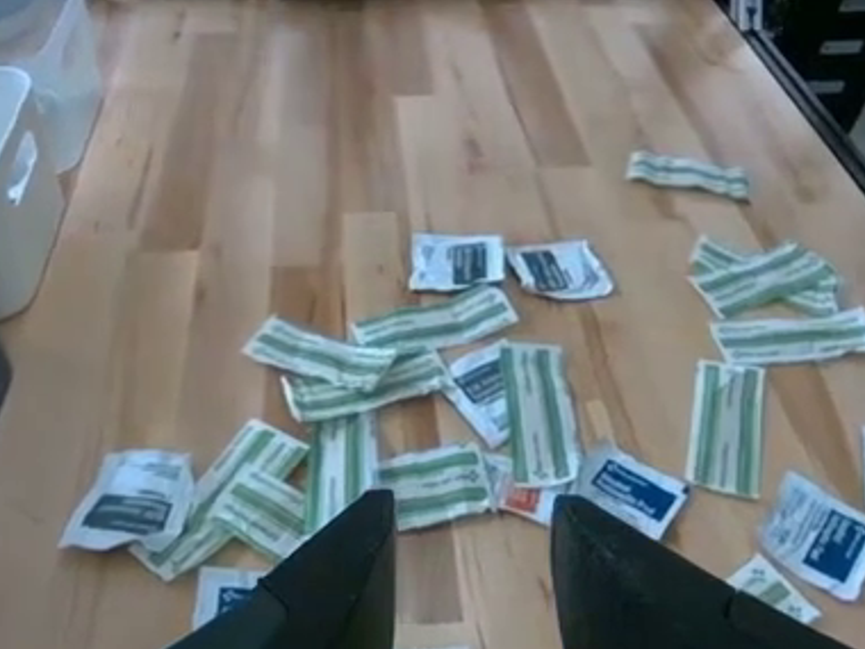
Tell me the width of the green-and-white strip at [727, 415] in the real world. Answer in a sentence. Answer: Edge to edge, the green-and-white strip at [727, 415] spans 3.6 cm.
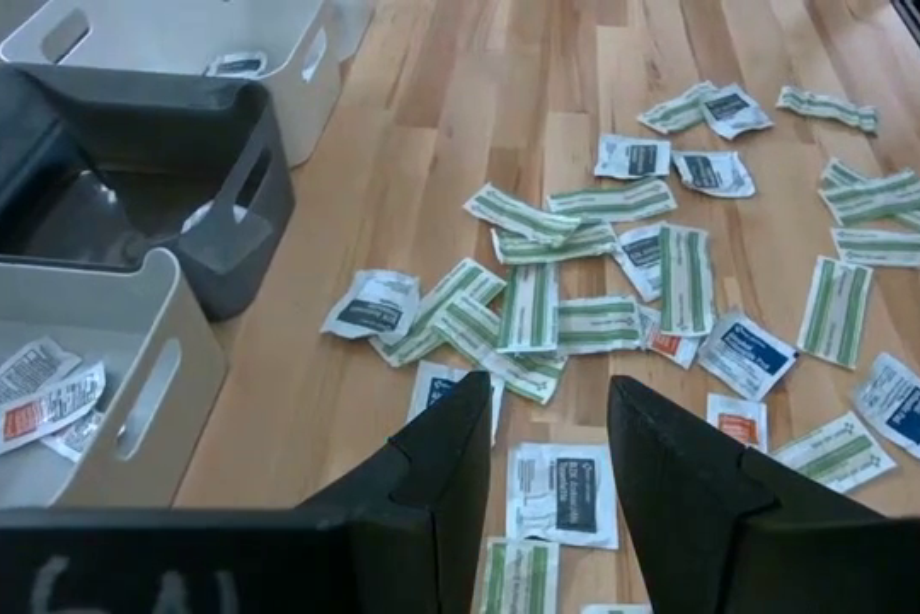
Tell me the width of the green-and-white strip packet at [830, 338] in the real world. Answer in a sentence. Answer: Edge to edge, the green-and-white strip packet at [830, 338] spans 3.5 cm.
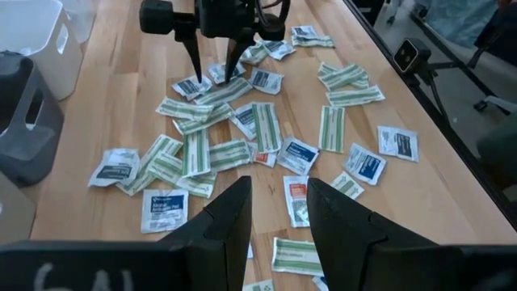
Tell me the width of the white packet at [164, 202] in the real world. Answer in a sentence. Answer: Edge to edge, the white packet at [164, 202] spans 5.0 cm.
